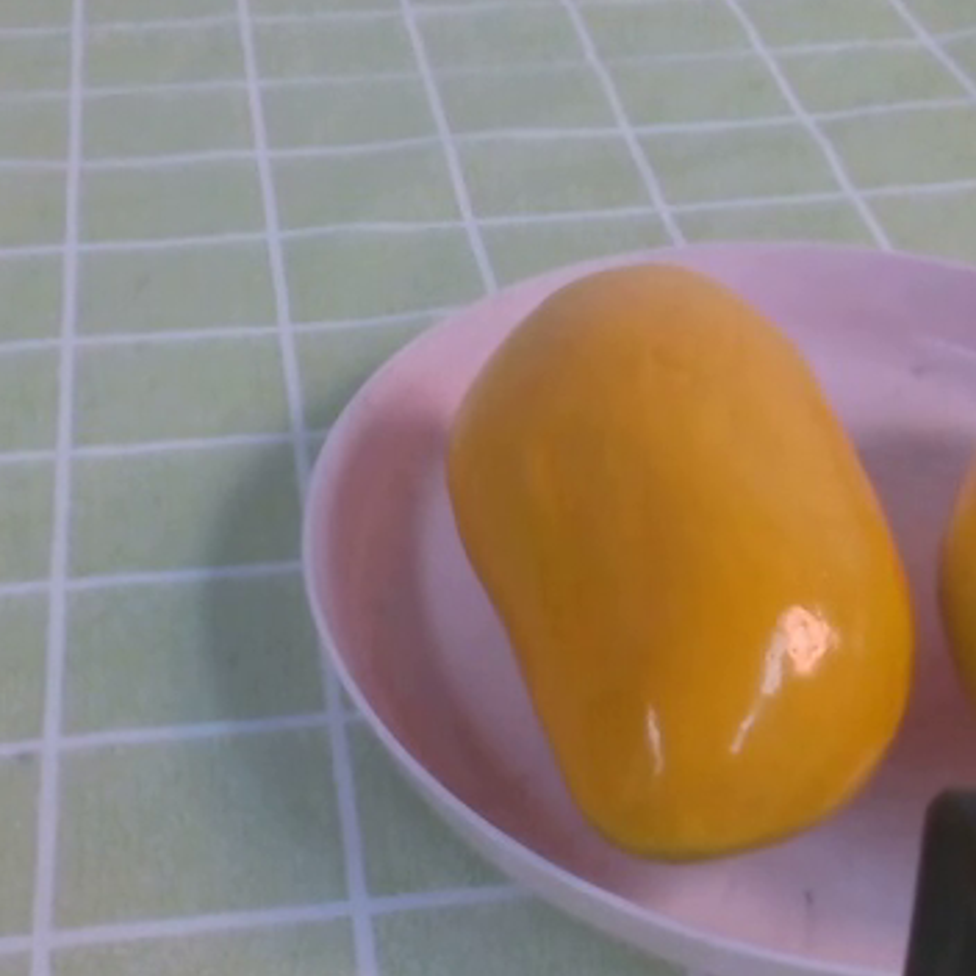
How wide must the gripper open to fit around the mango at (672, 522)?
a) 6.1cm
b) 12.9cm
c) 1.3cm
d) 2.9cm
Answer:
a) 6.1cm
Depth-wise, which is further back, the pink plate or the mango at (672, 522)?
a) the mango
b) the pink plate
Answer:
b) the pink plate
